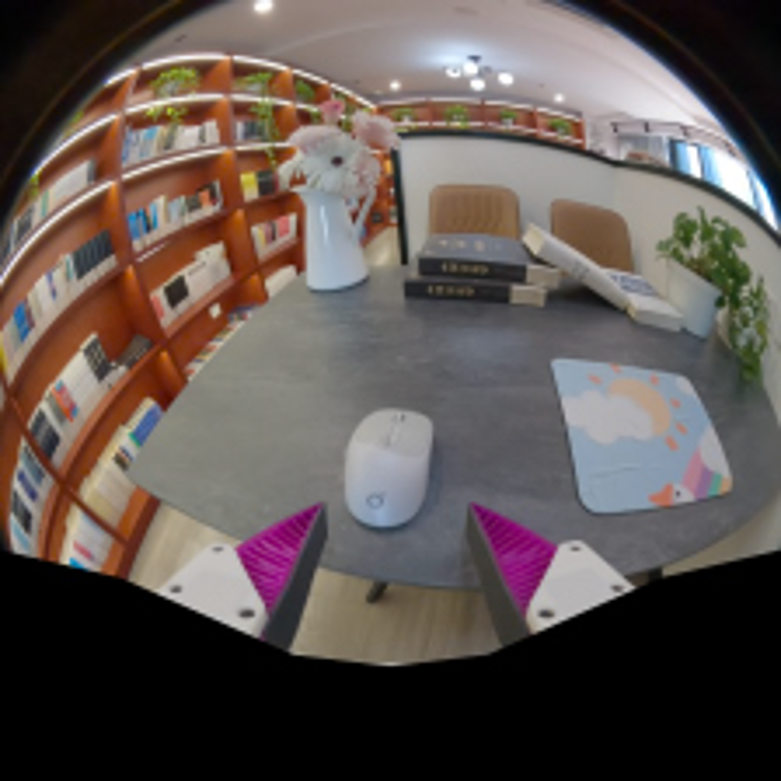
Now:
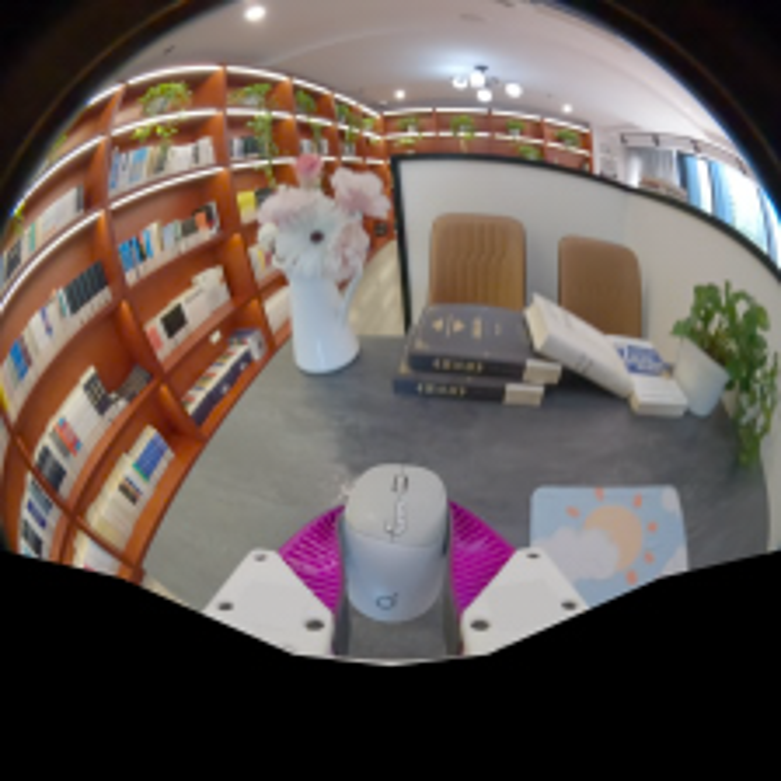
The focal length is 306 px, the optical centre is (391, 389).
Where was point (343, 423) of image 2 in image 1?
[357, 319]
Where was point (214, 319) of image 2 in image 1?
[215, 291]
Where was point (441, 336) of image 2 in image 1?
[447, 249]
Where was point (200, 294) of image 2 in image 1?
[202, 268]
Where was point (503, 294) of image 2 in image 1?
hidden
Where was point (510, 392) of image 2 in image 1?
[515, 291]
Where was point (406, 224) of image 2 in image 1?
[405, 200]
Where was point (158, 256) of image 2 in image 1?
[163, 228]
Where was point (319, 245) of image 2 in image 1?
[339, 167]
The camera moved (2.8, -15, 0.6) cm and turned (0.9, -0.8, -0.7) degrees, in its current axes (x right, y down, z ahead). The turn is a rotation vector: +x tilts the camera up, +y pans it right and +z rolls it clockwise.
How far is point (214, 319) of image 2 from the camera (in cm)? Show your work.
Same point in image 1: (215, 291)
Lens distortion: too large to triangulate
Depth by eye ≈ 148.0 cm
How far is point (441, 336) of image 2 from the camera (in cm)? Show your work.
Same point in image 1: (447, 249)
Lens distortion: too large to triangulate
Depth by eye ≈ 48.4 cm
